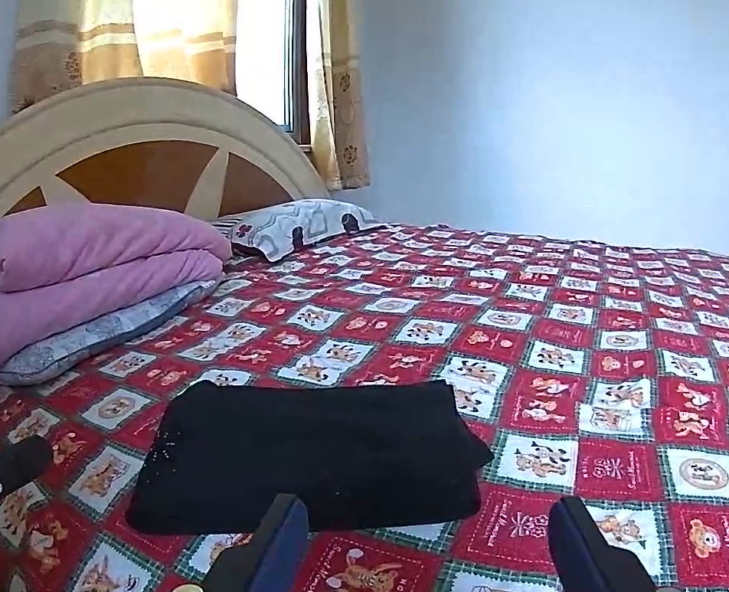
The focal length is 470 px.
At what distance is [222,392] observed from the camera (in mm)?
442

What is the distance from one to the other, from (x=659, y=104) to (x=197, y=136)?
2.064 meters

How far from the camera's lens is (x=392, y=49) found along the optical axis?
2387 mm

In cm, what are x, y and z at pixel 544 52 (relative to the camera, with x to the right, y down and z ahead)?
(85.2, -129.1, 206.0)

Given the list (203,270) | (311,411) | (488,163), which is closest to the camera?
(311,411)

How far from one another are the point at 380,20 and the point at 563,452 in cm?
261.7

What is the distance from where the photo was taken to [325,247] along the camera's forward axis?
1.326 meters

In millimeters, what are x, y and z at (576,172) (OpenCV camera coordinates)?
(1048, -665, 2171)

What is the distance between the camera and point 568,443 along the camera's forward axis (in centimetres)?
41.9

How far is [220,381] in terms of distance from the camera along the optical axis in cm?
56.8

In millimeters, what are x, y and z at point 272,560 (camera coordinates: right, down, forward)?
(-20, 50, 80)

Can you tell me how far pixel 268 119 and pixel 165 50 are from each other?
50.1 cm

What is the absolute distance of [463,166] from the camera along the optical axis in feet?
7.944

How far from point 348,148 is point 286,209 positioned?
77.6cm

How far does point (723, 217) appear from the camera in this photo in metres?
1.862

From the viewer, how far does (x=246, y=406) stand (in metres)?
0.420

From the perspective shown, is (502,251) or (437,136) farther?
(437,136)

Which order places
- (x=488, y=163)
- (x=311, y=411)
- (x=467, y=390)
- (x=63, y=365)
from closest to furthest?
(x=311, y=411), (x=467, y=390), (x=63, y=365), (x=488, y=163)

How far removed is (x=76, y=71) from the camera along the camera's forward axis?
3.206 feet

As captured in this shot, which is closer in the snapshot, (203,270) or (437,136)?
(203,270)

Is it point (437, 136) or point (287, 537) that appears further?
point (437, 136)

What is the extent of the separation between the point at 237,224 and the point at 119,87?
53.0cm

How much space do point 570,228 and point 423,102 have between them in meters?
1.035
